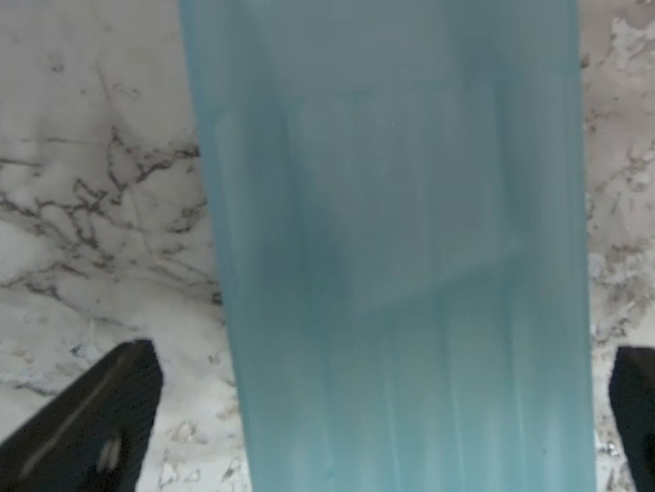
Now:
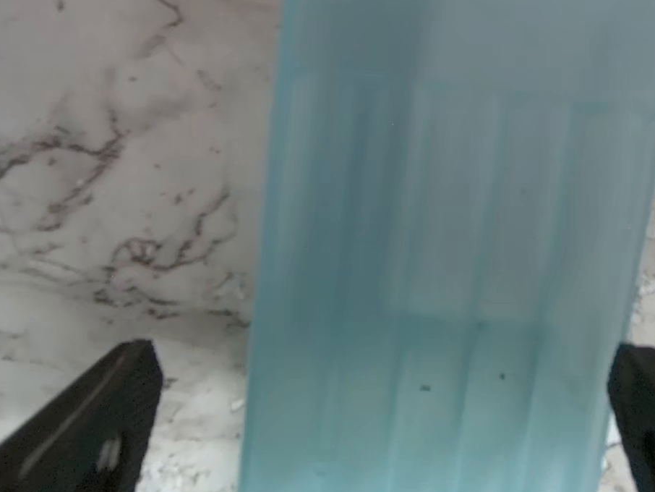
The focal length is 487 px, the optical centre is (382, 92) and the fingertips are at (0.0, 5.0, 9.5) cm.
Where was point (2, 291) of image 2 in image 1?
[128, 286]
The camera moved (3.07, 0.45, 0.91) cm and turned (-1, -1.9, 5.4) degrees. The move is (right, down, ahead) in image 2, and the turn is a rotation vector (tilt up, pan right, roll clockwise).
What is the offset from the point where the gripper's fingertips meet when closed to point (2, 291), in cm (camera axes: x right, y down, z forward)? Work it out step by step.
Match in image 1: (128, 286)
Lens distortion: small
Without the rotation = (128, 286) rotated by (1, 1.9, -5.4) degrees = (168, 295)
Parallax in x = 168 - 2 = 166 px
Pixels from centre = 168 - 382 = -214 px
Depth = (focal length * move right - pixels from centre * move ahead) / parallax = (487 * 3.07 - (-214) * 0.91) / 166 = (1495.09 - (-194.74)) / 166 = 1689.83 / 166 = 10.2 cm
Right of the camera ~ -8.0 cm
Down from the camera ~ 3.9 cm
From the fingertips = (right, down, depth) - fingertips = (-8.0, 3.9, 10.2) - (0.0, 5.0, 9.5) = (-8.0, -1.1, 0.7) cm
Between the fingers? no
